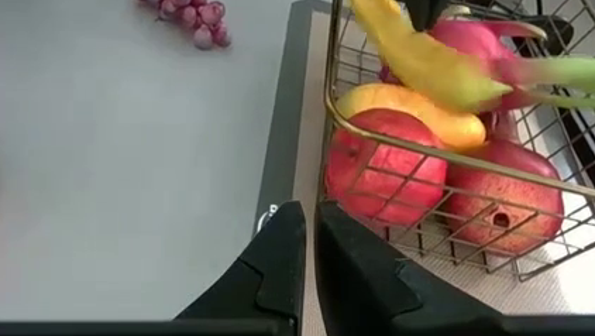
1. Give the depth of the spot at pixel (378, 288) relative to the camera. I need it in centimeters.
I'd estimate 6.7 centimeters.
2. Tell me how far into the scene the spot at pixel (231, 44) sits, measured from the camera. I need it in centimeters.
44.1 centimeters or so.
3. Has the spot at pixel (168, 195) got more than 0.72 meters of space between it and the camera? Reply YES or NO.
NO
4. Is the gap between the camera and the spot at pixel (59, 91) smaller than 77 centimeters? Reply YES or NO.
YES
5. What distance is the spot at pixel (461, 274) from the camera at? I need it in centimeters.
33.6 centimeters from the camera.
